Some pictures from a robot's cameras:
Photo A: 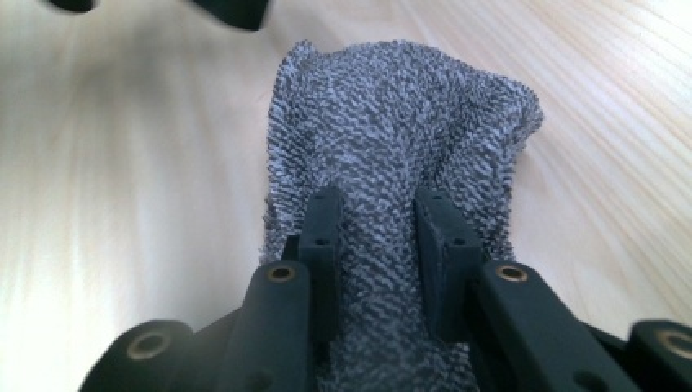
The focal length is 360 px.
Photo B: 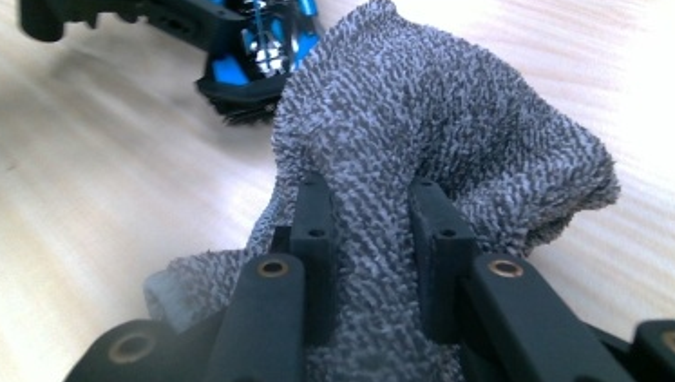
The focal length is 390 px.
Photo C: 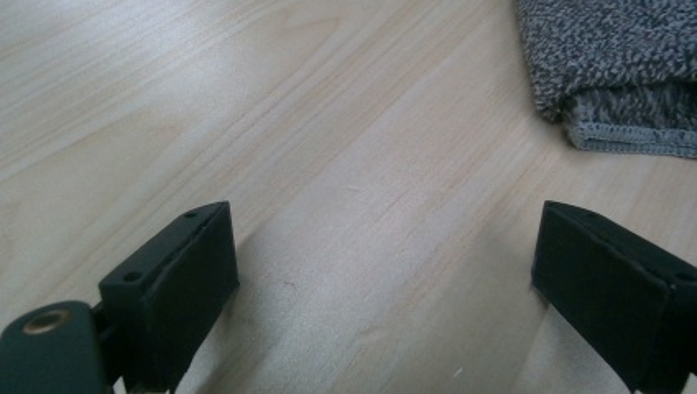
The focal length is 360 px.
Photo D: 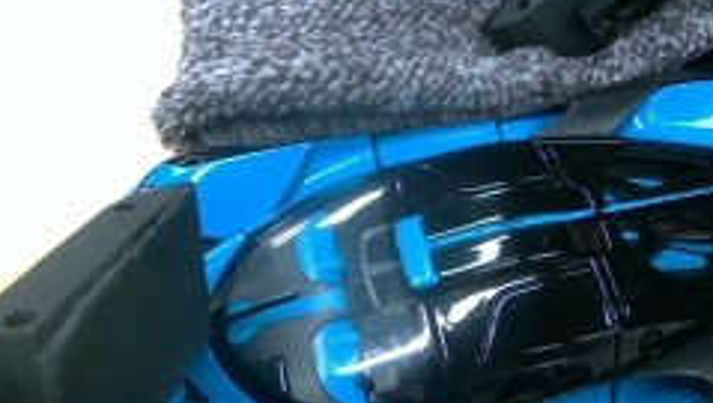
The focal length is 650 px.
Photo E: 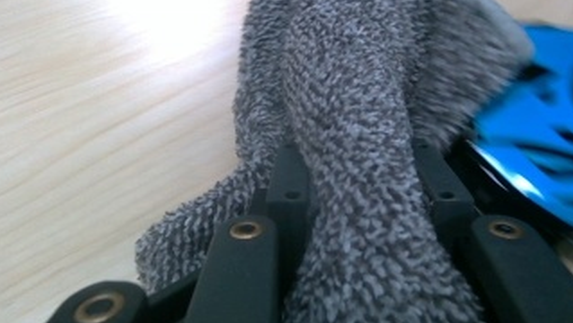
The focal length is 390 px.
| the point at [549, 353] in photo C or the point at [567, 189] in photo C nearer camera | point at [549, 353] in photo C |
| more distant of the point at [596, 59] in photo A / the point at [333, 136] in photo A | point at [596, 59] in photo A |
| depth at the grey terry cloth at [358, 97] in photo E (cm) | 8 |
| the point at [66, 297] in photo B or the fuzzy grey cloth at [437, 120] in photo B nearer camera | fuzzy grey cloth at [437, 120] in photo B |
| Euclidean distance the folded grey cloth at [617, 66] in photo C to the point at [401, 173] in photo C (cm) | 8 |
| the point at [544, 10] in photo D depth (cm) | 13 |
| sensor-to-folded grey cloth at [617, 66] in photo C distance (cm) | 12 |
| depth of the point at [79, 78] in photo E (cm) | 18 |
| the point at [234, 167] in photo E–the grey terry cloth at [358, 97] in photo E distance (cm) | 8 |
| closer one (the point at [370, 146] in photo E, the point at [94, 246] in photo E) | point at [370, 146] in photo E |
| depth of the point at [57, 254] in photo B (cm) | 17 |
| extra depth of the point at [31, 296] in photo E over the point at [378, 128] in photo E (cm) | 5 |
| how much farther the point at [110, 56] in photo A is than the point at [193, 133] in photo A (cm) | 4 |
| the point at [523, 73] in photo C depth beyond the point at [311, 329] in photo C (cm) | 4 |
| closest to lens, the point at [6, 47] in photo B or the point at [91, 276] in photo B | point at [91, 276] in photo B |
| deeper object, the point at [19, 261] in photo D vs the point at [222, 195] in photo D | point at [19, 261] in photo D |
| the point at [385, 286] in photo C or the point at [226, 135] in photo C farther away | point at [226, 135] in photo C |
